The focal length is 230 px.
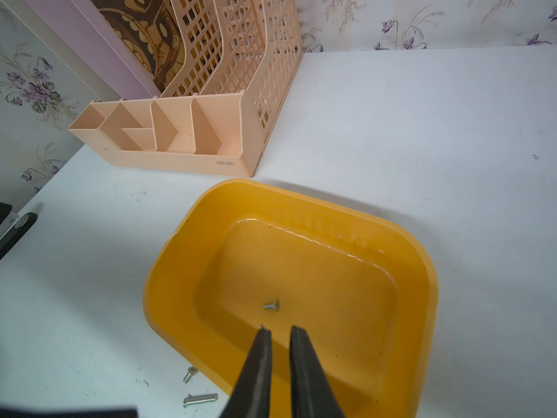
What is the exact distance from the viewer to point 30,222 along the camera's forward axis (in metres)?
0.43

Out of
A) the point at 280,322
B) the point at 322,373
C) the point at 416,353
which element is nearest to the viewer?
the point at 322,373

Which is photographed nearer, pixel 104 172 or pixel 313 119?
pixel 313 119

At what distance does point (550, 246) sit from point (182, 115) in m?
0.47

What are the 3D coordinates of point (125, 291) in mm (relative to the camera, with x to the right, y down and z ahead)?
(-203, 102, 307)

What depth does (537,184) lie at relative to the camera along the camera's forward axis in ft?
0.83

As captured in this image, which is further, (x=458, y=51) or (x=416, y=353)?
(x=458, y=51)

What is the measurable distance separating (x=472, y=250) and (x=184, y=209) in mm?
359

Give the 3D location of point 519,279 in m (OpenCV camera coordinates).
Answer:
(0.217, 0.059, 0.215)

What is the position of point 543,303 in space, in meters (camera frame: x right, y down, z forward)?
(0.225, 0.075, 0.203)

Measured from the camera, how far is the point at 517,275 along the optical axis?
217mm

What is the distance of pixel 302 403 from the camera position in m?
0.06

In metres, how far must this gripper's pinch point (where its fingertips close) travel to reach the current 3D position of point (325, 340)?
0.15

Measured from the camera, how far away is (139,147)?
42.4 cm

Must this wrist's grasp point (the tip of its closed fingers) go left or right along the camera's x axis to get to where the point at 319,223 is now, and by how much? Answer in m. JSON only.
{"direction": "right", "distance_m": 0.044}

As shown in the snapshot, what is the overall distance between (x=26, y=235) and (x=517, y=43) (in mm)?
905

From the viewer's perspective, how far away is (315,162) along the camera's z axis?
34.0cm

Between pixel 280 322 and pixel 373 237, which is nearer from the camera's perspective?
pixel 373 237

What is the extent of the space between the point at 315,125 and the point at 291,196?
0.603ft

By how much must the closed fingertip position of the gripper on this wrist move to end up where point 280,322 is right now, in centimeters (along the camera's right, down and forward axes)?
(0.2, 5.8, 14.6)

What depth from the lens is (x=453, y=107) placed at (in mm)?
330

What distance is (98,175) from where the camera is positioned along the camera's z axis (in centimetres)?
46.0

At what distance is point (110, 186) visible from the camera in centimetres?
43.1

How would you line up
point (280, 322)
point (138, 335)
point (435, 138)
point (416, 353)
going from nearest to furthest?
point (416, 353)
point (280, 322)
point (138, 335)
point (435, 138)

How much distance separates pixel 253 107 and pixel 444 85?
0.941 feet

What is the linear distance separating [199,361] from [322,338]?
0.11 m

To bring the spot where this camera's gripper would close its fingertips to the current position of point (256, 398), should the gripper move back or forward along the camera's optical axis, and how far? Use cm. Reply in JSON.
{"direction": "back", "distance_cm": 3.3}
